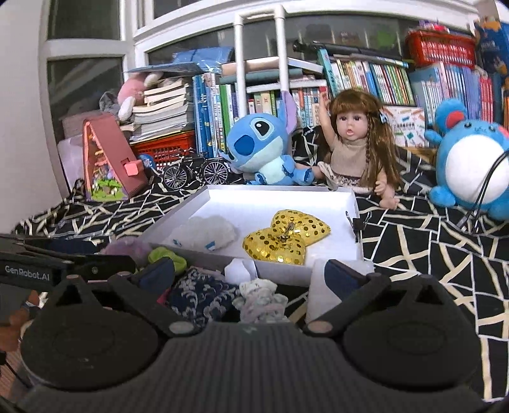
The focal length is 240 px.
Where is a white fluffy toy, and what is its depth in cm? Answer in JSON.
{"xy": [212, 233], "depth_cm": 31.5}
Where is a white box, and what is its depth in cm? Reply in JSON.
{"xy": [250, 207], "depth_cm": 44.4}
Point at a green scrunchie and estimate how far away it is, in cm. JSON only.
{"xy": [183, 267], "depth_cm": 25.7}
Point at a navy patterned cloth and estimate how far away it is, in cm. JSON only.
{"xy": [202, 299], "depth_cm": 20.9}
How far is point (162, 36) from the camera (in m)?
0.723
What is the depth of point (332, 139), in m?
0.467
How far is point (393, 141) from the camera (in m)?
0.390
